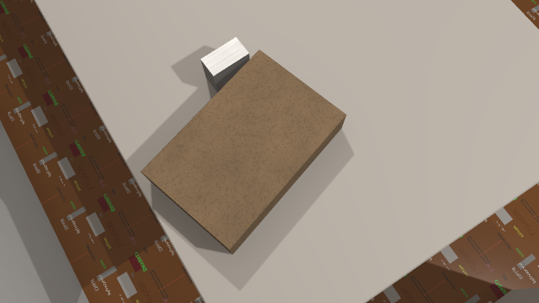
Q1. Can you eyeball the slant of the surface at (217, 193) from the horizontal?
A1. 0°.

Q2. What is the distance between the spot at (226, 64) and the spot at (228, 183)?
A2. 6.8 inches.

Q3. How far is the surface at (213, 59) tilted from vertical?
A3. 90°.

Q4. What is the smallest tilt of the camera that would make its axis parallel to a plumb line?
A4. 19°.

